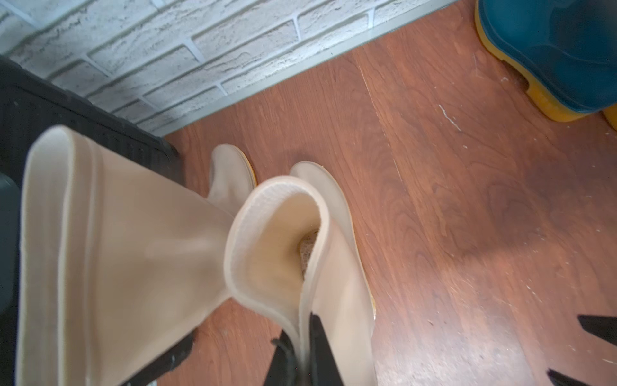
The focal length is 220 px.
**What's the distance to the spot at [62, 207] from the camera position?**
15.6 cm

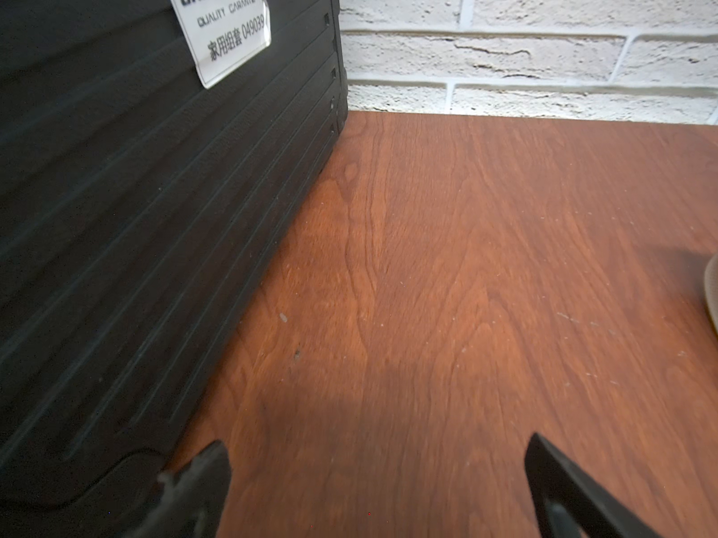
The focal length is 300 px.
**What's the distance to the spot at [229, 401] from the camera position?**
16.3 cm

